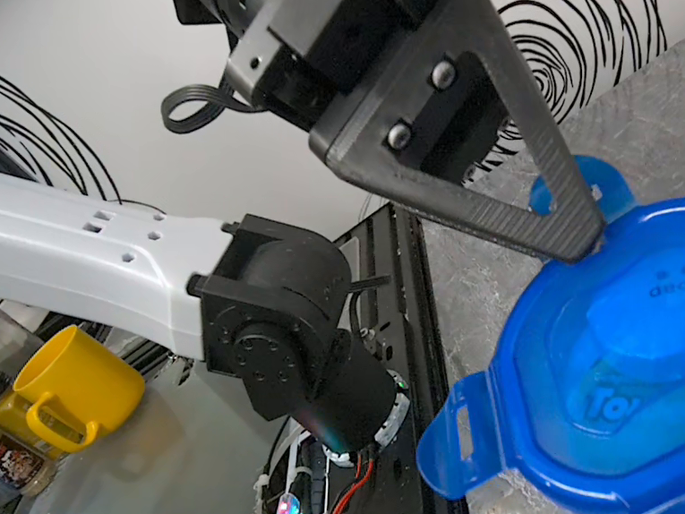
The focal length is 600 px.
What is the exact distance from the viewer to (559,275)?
0.17 meters

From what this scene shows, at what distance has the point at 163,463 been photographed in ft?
1.99

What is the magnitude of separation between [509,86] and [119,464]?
2.023 feet

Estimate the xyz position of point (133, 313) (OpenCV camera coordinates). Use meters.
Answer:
(-0.106, 0.030, 0.362)

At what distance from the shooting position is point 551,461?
0.13m

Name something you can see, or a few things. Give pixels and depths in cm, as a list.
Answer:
- blue translucent plastic lid [665,363]: 12.1 cm

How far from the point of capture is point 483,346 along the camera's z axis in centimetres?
41.2

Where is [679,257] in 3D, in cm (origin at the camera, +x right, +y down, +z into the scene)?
(8.6, 0.0, 13.9)

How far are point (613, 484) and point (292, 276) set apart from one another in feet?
0.85

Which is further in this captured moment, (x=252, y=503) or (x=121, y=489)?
(x=121, y=489)

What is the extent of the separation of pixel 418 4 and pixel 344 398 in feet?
0.84

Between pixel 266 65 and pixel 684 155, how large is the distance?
1.156 feet

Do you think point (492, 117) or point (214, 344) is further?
point (214, 344)

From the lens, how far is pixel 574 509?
120 millimetres

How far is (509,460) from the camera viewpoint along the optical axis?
136 millimetres

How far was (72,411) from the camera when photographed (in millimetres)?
705

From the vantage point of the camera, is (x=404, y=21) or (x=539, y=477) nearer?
(x=539, y=477)

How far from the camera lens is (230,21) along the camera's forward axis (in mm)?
235
